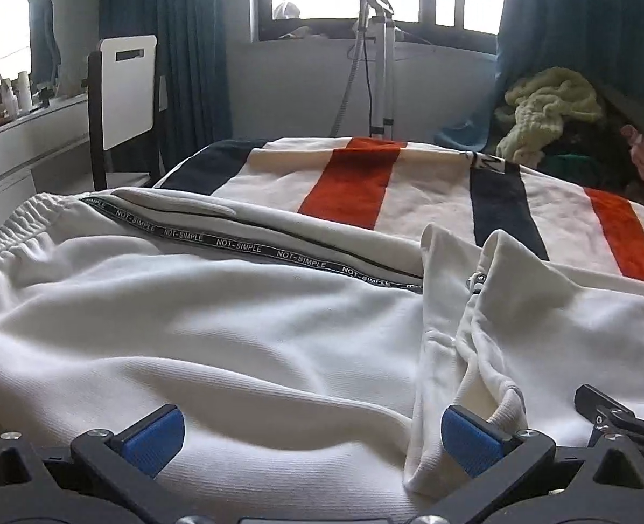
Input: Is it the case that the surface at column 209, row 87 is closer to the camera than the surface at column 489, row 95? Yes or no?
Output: no
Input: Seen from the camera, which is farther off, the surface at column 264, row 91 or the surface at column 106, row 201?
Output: surface at column 264, row 91
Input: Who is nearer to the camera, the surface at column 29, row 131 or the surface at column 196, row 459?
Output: surface at column 196, row 459
